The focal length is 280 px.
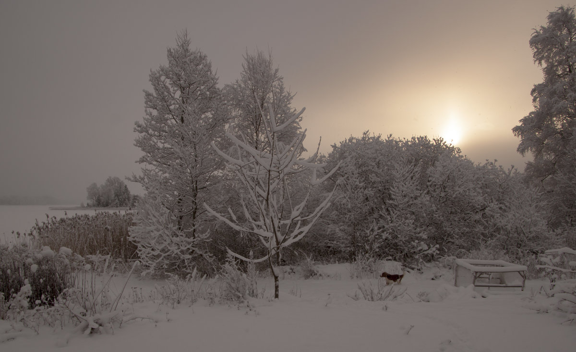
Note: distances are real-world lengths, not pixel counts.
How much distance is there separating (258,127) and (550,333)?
8.49 metres

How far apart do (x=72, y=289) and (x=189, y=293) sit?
1877 mm

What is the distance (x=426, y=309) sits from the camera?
3.97m

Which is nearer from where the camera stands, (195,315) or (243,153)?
(195,315)

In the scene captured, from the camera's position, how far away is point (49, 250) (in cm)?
383

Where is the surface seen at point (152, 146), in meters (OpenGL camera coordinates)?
(-3.97, 0.86, -8.27)

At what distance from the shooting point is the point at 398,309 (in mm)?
3887

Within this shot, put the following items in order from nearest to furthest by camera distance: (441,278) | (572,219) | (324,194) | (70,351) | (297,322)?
1. (70,351)
2. (297,322)
3. (441,278)
4. (324,194)
5. (572,219)

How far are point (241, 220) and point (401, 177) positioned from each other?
548cm

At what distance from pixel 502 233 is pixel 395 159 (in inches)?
158

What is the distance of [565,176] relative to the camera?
13508mm

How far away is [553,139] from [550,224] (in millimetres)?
4347

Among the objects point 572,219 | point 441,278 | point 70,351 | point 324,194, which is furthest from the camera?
point 572,219

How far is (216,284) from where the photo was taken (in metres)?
6.90

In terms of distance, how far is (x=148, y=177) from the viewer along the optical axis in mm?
7840

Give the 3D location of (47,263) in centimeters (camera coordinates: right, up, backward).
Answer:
(-372, -135, -437)

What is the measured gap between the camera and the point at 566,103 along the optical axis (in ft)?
41.5

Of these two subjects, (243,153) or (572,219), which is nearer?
(243,153)

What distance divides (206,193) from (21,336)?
19.0 ft

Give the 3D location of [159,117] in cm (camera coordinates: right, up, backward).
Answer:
(-383, 174, -844)

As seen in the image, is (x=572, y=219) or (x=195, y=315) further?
(x=572, y=219)

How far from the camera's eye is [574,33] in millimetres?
13570

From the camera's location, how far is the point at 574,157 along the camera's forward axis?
1305 centimetres
